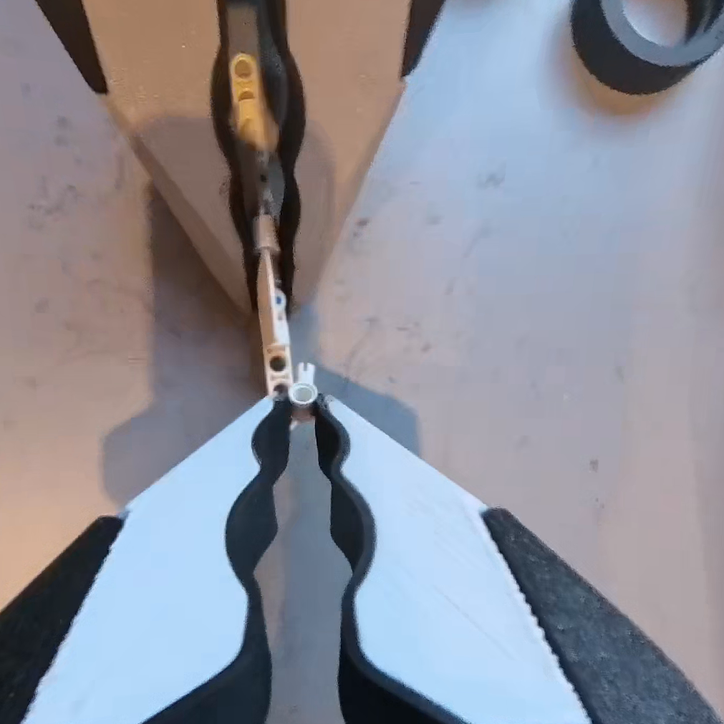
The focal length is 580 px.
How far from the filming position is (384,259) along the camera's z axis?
0.599ft

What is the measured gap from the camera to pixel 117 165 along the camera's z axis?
0.172m

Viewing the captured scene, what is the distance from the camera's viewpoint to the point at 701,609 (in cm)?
18.8

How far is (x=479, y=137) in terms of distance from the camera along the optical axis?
191mm

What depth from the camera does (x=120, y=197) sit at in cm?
17.1

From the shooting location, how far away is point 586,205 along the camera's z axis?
0.194m

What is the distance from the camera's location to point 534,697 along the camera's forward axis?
0.209 ft

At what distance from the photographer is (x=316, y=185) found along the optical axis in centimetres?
14.3

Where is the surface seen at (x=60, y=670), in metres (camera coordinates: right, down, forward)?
(-0.037, 0.037, 0.061)

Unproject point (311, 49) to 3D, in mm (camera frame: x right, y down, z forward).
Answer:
(-11, -60, 126)

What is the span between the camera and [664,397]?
0.632 ft

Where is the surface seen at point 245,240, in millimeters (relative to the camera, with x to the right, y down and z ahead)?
(-31, -29, 151)
